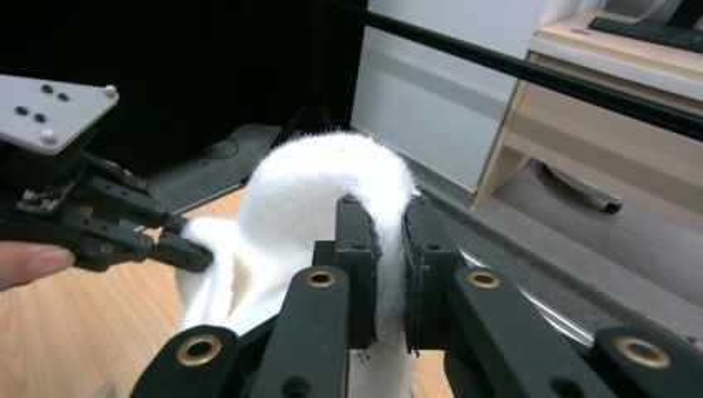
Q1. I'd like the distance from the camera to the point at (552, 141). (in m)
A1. 1.24m.

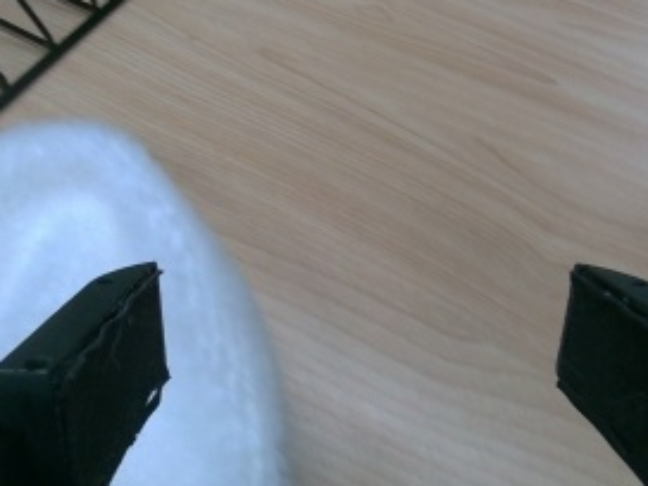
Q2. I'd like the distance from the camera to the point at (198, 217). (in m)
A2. 0.22m.

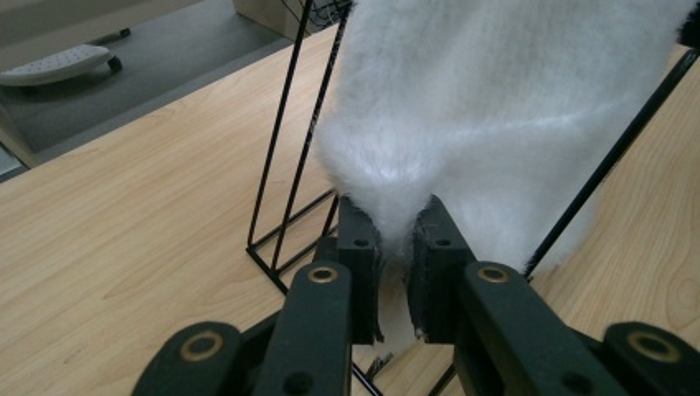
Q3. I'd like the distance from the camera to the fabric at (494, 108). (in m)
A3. 0.10m.

